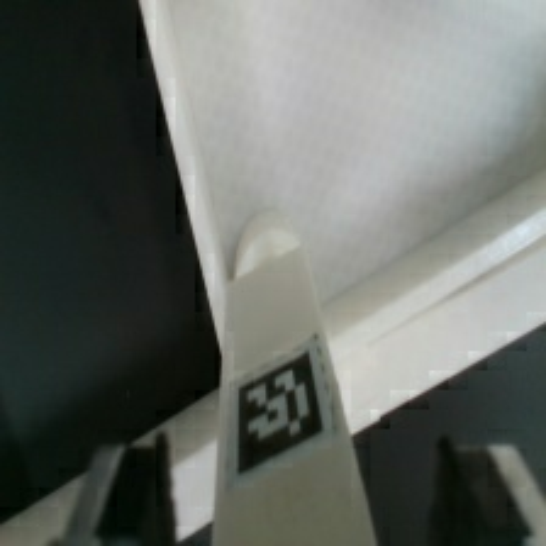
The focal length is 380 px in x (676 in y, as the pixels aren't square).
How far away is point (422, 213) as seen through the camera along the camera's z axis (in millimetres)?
190

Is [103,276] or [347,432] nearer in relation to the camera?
[347,432]

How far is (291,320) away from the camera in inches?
4.61

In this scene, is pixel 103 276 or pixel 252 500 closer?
pixel 252 500

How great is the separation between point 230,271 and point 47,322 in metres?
0.087

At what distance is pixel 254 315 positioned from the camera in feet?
0.412

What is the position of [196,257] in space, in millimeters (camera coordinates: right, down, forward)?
(-39, -3, 185)

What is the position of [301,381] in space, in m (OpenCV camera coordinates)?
(0.006, 0.016, 0.099)

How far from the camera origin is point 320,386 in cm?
9.5

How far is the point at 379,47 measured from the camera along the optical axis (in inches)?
6.97

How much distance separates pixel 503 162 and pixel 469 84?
0.029 metres

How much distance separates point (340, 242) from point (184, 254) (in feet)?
0.248

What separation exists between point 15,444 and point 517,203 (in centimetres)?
25.1

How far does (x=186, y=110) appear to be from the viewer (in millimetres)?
159

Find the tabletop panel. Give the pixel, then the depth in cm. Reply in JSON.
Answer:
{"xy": [366, 147], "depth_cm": 18.3}

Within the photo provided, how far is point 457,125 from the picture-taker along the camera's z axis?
0.608 ft

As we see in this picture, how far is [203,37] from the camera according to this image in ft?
0.556
